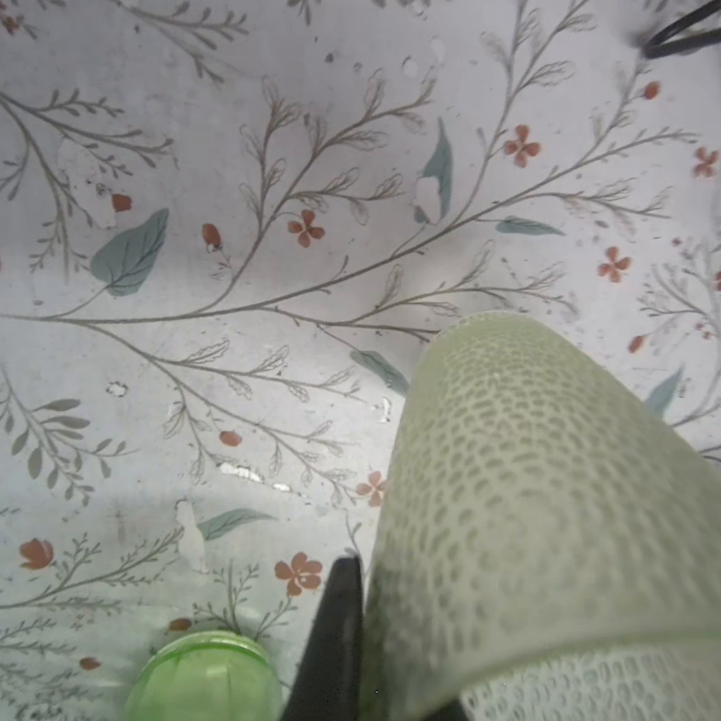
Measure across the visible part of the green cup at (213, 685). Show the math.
Actual span: about 5.6 cm
Edges: (134, 685), (279, 685)
Apparent span = 279 - 134 = 145 px
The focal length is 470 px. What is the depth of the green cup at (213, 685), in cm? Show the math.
Depth = focal length * actual span / apparent span = 470 * 5.6 / 145 = 18.2 cm
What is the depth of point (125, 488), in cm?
17.7
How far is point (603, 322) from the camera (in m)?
0.203
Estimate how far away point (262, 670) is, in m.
0.194
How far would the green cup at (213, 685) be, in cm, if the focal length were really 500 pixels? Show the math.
Depth = focal length * actual span / apparent span = 500 * 5.6 / 145 = 19.3 cm
